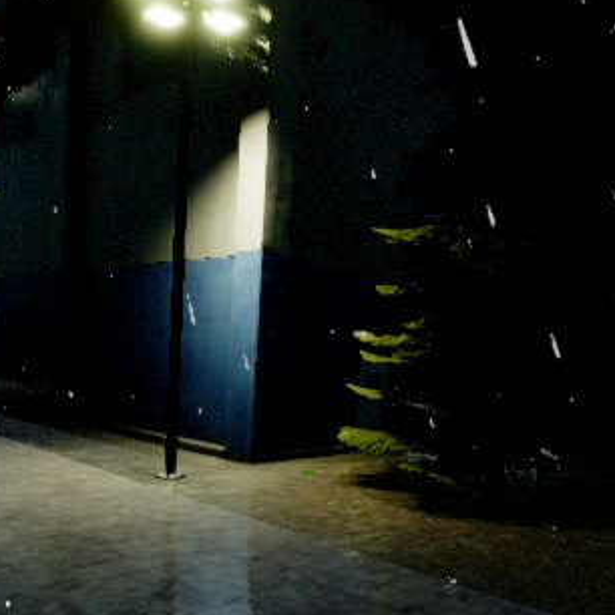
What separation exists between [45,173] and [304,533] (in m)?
20.1

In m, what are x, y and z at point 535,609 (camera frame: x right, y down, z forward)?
(2.52, 3.35, 6.58)

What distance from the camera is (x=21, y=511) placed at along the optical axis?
9.60 m

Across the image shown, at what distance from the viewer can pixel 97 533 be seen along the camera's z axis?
28.4 ft

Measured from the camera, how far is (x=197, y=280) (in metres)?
18.3

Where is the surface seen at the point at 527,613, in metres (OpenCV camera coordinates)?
(2.39, 3.33, 6.46)

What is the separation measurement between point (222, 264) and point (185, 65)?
5151 millimetres

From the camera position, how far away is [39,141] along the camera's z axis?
84.5 feet

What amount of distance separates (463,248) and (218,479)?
710 cm

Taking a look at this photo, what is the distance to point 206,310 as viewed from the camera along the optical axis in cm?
1796

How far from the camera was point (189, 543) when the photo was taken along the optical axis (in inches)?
331

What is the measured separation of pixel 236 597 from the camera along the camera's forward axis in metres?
6.56

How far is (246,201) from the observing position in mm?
16383

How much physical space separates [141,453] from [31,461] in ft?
10.9

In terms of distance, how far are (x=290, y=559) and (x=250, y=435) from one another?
7.75 metres

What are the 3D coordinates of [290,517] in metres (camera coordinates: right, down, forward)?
(-0.29, 3.63, 10.57)

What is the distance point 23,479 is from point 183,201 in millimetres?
6383

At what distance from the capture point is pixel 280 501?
11716mm

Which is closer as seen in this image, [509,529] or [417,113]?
[509,529]
